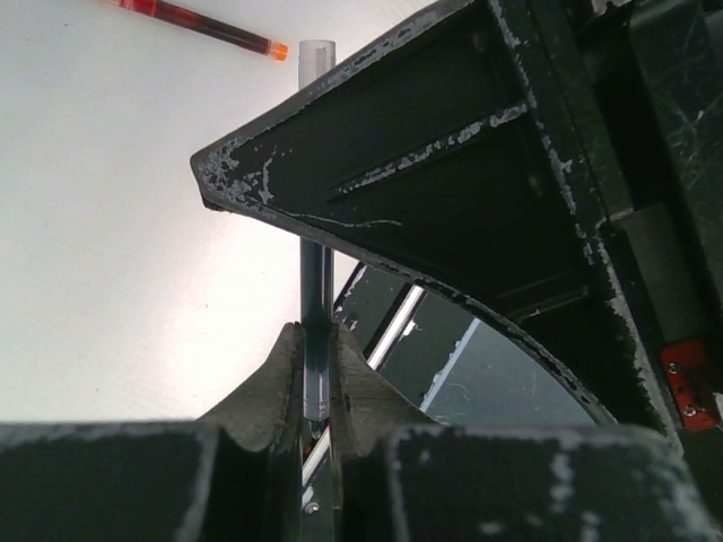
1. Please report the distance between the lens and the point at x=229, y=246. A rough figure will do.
31 cm
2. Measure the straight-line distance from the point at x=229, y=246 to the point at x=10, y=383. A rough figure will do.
15 cm
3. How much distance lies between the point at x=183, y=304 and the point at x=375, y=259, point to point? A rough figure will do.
23 cm
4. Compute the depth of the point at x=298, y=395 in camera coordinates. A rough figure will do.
9 cm
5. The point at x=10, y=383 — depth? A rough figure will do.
27 cm
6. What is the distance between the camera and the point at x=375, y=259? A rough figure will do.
12 cm
